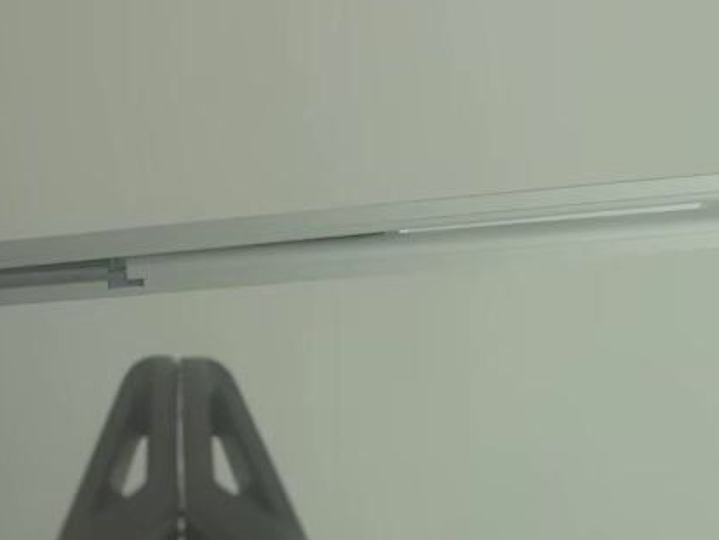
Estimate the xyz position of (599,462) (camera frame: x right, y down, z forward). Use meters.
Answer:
(0.239, 0.196, 0.913)

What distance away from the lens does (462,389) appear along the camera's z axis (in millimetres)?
869

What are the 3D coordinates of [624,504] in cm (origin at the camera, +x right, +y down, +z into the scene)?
(27.2, 24.6, 94.5)

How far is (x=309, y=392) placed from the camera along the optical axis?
851 mm

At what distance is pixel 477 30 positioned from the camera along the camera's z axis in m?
0.727

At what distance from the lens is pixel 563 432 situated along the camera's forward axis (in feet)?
2.908

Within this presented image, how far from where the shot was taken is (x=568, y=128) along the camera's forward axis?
30.19 inches

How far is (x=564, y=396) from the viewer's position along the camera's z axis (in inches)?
34.15

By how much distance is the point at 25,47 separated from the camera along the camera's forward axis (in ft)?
2.130

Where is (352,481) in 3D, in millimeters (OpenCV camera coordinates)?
(-7, 224, 908)

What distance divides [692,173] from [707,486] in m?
0.363

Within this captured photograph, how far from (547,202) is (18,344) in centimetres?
49.7

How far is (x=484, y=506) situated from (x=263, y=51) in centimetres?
51.7

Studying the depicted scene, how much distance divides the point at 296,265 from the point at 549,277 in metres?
0.224

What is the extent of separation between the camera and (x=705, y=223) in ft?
2.632

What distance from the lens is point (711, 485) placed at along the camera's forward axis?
956mm

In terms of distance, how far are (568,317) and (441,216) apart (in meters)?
0.153
